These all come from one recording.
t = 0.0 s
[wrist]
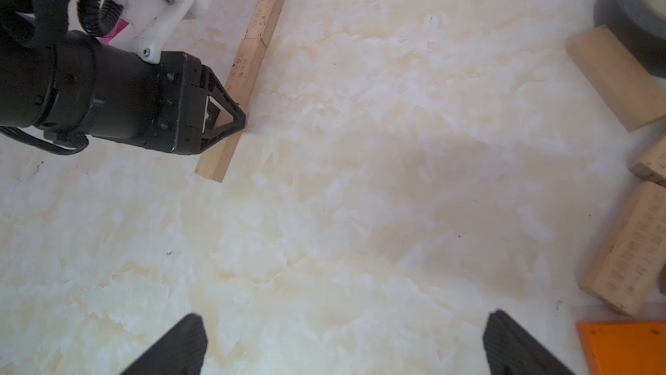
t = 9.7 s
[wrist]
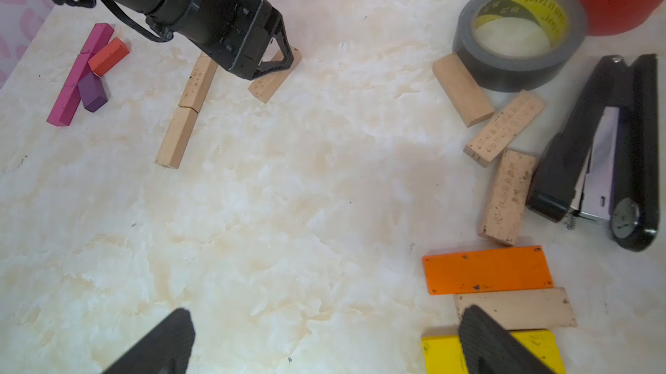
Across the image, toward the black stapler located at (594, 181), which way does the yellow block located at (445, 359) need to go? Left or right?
right

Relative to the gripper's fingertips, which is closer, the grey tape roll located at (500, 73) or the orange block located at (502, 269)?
the orange block

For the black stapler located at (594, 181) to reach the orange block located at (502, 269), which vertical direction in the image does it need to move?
down

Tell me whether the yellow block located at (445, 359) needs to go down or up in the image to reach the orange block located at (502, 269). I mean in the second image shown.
up

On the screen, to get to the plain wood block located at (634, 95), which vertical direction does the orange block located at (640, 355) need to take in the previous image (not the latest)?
up

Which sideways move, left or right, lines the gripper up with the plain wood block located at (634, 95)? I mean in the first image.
right

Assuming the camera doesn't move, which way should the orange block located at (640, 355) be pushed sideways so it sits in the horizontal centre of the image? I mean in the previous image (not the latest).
left

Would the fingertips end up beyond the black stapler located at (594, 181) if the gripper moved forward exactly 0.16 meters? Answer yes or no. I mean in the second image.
yes

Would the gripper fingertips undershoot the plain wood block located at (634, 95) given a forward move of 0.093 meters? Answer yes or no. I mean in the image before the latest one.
yes

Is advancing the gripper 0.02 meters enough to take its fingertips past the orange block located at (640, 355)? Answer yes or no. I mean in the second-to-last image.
no

